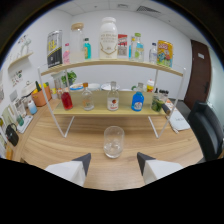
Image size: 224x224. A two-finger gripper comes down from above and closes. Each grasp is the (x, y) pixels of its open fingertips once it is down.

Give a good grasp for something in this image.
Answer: [[101, 138], [126, 139]]

